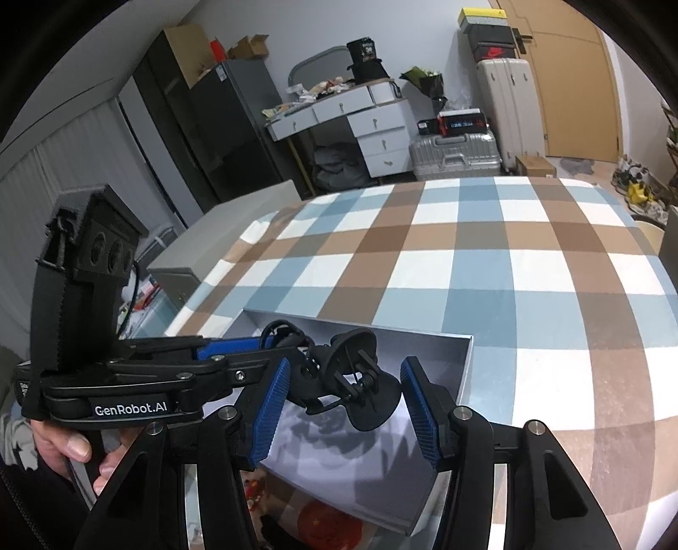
1. how far away is the surface at (151,258) from the camera in this shot
Reply in plain English.
The distance from the camera to the surface at (151,258) comes out to 131.6 cm.
2. Can you tell how far the surface at (180,287) is from the camera? Reply in plain English.
From the lens, the surface at (180,287) is about 53.8 cm away.
3. How far away from the viewer does the surface at (454,243) sit? Reply in plain English.
The surface at (454,243) sits 27.6 cm from the camera.
4. How far from the camera would you say the surface at (426,247) is? Reply in plain English.
Looking through the camera, the surface at (426,247) is about 28.9 cm away.
5. Tell me the distance from the viewpoint to the surface at (404,302). Reply in plain English.
Relative to the camera, the surface at (404,302) sits at a depth of 24.0 cm.
6. Verify: the surface at (280,351) has smaller depth from the camera than the surface at (512,194). Write 1 for yes and 0 for no.
1
